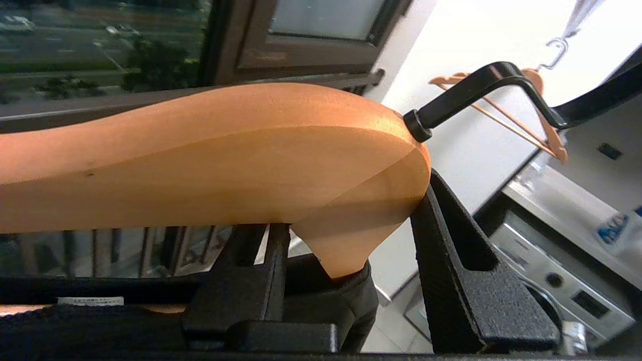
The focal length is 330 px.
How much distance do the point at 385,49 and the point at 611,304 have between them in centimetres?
123.9

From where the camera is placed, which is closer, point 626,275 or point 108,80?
point 108,80

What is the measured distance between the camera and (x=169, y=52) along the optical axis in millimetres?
646

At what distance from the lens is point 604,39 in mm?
953

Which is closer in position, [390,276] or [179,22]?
[179,22]

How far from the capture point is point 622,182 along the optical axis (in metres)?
1.554

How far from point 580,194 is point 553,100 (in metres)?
0.807

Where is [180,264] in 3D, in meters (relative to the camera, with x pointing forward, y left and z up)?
(1.068, 0.464, -0.273)

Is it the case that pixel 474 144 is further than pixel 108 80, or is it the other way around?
pixel 474 144

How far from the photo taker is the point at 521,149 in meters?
1.164

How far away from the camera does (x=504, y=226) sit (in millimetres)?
1308

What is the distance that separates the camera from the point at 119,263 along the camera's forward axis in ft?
2.877

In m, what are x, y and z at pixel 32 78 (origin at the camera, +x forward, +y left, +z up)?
(0.493, 0.438, 0.155)

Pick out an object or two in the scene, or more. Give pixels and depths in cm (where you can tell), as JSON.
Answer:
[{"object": "washing machine", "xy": [551, 271], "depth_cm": 124.9}, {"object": "wooden hanger", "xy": [210, 155]}]

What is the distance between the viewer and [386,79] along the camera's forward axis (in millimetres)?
1277

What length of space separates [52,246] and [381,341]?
4.890 feet

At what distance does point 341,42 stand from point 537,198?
3.403 ft

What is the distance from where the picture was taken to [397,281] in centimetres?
167.9
